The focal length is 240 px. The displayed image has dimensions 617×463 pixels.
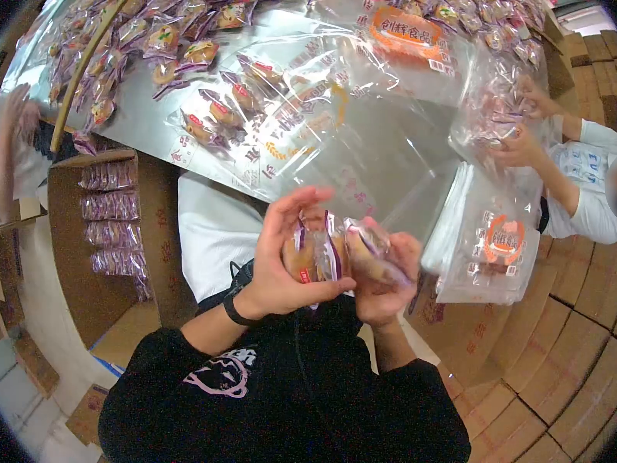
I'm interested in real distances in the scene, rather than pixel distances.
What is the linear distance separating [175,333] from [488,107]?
829mm

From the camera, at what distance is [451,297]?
0.454 m

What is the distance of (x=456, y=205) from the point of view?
42.3cm

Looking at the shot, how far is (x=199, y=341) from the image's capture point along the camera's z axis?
300mm

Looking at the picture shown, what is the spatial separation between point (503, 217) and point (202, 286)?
2.360 ft

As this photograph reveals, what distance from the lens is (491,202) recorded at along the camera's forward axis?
0.430 meters

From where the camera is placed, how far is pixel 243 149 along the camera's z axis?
0.378m

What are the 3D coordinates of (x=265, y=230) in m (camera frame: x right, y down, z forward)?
(-0.043, -0.001, 0.233)

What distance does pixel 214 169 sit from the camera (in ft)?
1.237

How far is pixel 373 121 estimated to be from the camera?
0.397 metres

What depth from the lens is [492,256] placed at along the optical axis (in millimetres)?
449

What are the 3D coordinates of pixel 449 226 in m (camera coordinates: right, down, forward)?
(0.292, -0.010, 0.431)

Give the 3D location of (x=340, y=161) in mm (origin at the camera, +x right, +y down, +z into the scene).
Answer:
(56, -123, 402)

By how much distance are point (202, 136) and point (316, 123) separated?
194 mm

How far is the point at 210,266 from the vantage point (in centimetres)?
45.7
